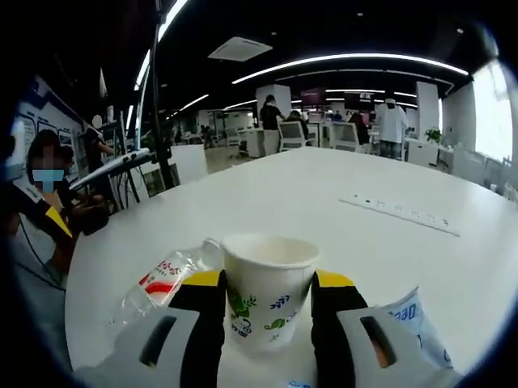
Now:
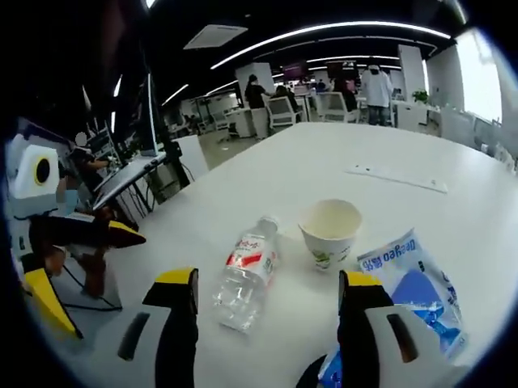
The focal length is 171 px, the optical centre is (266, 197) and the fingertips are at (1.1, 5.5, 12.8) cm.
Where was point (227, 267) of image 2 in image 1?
[137, 287]
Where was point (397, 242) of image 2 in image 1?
[392, 306]
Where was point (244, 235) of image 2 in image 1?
[175, 255]
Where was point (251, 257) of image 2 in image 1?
[162, 285]
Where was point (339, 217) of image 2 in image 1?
[290, 251]
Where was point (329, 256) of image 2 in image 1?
[249, 307]
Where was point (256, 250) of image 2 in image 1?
[172, 279]
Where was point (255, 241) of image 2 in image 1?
[178, 266]
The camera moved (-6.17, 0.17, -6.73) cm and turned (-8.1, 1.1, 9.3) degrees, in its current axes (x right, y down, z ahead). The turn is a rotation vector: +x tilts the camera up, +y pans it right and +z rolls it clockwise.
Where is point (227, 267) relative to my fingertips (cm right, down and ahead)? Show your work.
Match in image 1: (137, 287)
Lens distortion: too large to triangulate
Estimated depth: about 18.3 cm
Right of the camera: about -4.6 cm
Down from the camera: about 8.3 cm
Offset = (right, down, depth) - fingertips = (-4.6, 8.3, 18.3) - (1.1, 5.5, 12.8) = (-5.7, 2.8, 5.5) cm
If I closed now, would that point be between the fingertips? no
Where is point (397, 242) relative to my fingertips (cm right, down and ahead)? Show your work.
Match in image 1: (392, 306)
Lens distortion: too large to triangulate
Estimated depth: about 17.4 cm
Right of the camera: about 17.6 cm
Down from the camera: about 6.1 cm
Offset = (right, down, depth) - fingertips = (17.6, 6.1, 17.4) - (1.1, 5.5, 12.8) = (16.5, 0.6, 4.6) cm
If I closed now, would that point be between the fingertips? no
